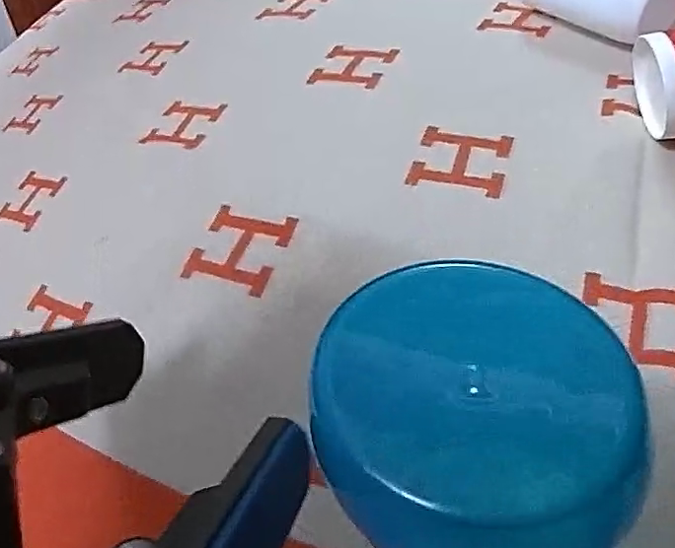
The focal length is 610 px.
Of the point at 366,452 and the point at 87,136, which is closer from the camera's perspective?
the point at 366,452

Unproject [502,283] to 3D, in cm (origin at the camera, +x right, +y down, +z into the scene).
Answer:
(3.3, 0.2, 11.7)

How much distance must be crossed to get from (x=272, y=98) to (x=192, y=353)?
186 millimetres

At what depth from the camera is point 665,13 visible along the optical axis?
0.33m

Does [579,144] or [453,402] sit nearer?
[453,402]

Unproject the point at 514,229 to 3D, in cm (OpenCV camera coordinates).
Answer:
(8.0, -2.1, 26.7)

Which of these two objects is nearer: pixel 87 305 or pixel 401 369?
pixel 401 369

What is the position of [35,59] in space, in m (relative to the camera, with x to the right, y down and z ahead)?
(-0.327, -0.209, 0.542)

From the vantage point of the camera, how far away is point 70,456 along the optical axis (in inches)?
9.61

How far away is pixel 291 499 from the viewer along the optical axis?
118mm

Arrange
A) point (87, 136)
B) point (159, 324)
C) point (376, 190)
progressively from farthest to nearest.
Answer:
point (87, 136) → point (376, 190) → point (159, 324)

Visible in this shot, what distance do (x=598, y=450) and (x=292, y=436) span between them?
0.202ft

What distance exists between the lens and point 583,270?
243 millimetres

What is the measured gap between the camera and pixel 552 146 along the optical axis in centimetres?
29.7

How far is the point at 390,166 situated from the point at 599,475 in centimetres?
24.1

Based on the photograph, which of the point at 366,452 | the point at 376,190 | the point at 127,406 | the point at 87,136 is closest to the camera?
the point at 366,452

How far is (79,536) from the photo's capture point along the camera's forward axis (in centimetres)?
21.9

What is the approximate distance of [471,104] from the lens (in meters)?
0.33

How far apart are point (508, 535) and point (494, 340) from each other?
0.119 feet

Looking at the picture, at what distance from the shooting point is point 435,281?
0.395 feet

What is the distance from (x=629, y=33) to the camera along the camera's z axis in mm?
325

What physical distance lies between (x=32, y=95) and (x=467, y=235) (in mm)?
431

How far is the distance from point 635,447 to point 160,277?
252 mm
